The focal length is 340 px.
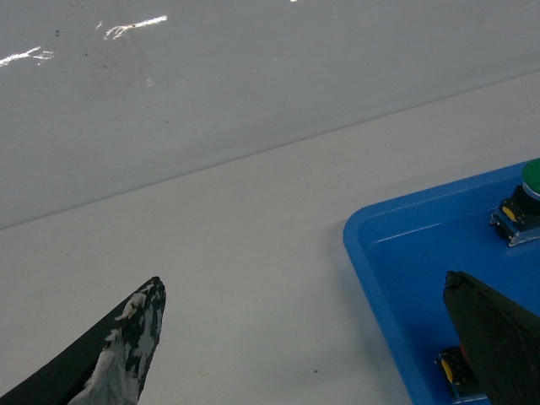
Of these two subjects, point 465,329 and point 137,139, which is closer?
point 465,329

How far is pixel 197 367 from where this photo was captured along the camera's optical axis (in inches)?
11.11

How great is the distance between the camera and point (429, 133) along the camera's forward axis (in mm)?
415

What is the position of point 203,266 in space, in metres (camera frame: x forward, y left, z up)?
(0.344, 0.077, -0.057)

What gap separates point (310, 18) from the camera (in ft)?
1.27

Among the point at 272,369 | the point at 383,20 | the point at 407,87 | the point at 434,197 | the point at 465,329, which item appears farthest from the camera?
the point at 407,87

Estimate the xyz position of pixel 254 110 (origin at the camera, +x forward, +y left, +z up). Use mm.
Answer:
(432, 32, 129)

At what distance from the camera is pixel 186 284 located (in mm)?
333

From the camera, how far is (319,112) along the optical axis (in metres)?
0.45

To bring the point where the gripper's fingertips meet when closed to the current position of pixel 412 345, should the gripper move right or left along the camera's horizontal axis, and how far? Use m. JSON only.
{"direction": "right", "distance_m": 0.094}

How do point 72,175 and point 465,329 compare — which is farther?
point 72,175

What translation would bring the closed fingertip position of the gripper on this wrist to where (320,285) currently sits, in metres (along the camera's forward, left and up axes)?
(0.209, -0.029, -0.046)

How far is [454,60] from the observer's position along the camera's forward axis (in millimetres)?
453

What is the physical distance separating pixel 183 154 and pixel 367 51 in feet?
0.88

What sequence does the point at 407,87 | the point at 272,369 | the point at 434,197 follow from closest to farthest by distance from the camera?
the point at 272,369, the point at 434,197, the point at 407,87

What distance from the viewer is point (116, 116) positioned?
0.40 m

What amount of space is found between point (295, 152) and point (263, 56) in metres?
0.12

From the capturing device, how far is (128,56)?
14.55 inches

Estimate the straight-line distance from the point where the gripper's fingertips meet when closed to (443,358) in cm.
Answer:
17.2

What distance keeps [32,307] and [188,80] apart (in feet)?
0.98

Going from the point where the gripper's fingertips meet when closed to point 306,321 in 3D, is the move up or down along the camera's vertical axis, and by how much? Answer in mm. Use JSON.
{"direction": "down", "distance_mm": 74}

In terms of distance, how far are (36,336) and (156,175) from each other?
0.733 feet

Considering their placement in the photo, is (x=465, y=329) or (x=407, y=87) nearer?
(x=465, y=329)

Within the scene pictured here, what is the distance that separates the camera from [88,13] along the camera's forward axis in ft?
1.12

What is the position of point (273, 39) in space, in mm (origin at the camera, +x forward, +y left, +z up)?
(391, 7, 199)

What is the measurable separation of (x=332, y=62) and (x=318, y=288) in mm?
282
